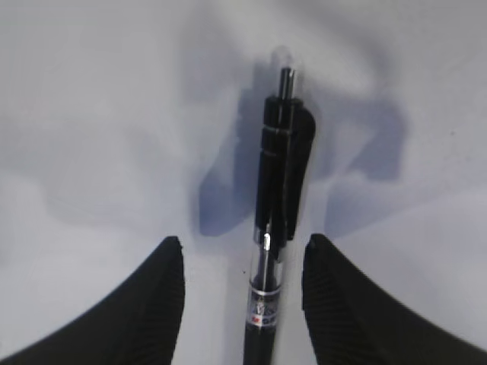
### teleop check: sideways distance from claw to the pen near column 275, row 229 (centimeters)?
Right: 1.1 cm.

